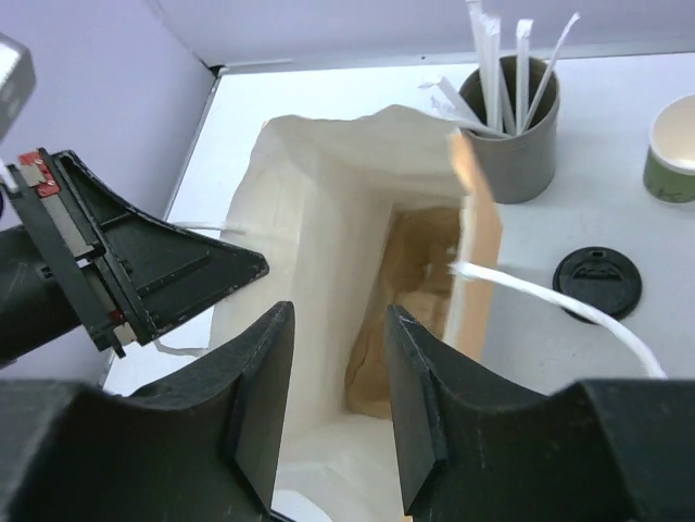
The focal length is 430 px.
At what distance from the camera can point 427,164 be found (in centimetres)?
28.3

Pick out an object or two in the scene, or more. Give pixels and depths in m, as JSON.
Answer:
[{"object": "grey straw holder", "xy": [510, 141], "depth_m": 0.434}, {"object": "lidless green cup", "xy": [673, 147], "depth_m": 0.412}, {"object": "bag", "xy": [315, 250], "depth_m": 0.317}]

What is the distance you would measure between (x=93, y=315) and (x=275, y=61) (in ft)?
2.556

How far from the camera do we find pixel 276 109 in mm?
796

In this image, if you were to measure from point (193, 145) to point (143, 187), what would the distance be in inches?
5.09

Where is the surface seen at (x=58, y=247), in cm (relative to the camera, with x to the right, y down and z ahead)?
(-12.5, -0.5, 18.4)

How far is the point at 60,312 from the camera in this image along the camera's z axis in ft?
0.642

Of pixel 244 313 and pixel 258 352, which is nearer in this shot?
pixel 258 352

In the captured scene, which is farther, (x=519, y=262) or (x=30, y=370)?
(x=30, y=370)

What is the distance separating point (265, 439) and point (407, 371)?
0.037m

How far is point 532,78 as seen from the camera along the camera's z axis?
0.460 m

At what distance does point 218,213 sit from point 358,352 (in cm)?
44.9

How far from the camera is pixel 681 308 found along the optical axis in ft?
1.497

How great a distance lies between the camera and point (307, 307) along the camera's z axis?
321 mm

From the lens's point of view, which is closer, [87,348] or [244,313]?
[244,313]

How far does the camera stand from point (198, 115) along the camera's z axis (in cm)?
92.9

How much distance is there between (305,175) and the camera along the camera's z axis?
0.962 ft

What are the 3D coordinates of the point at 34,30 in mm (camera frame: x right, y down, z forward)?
(-464, -341, 632)
